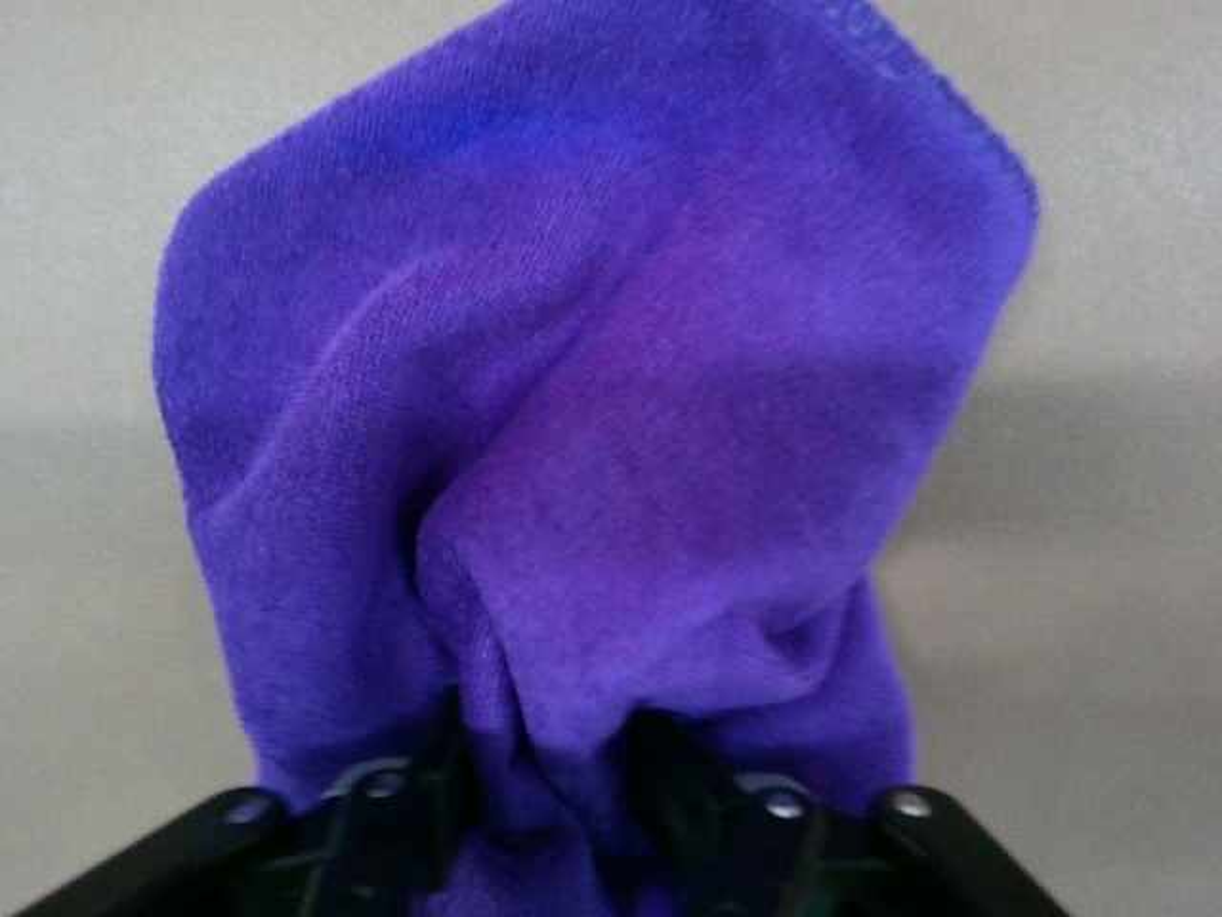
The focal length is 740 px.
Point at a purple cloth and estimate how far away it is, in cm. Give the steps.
Pixel: (604, 310)
Edge pixels: (178, 458), (928, 458)
Size in pixels = 928 - 178 = 750 px
Physical size ~ 13.1 cm
Depth = focal length * physical size / size in pixels = 740 * 13.1 / 750 = 12.9 cm
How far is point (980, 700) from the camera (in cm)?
14.5
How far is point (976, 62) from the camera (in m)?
0.125
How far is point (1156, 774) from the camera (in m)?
0.145
